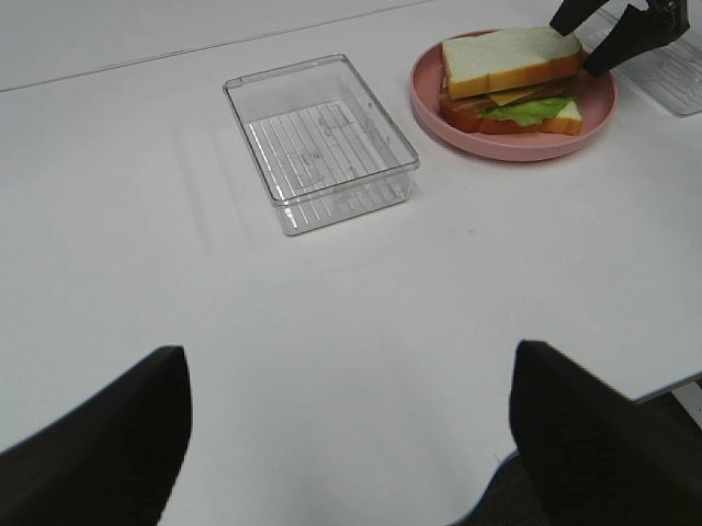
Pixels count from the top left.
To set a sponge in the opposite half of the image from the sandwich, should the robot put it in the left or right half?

Left.

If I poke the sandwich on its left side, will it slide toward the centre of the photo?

No.

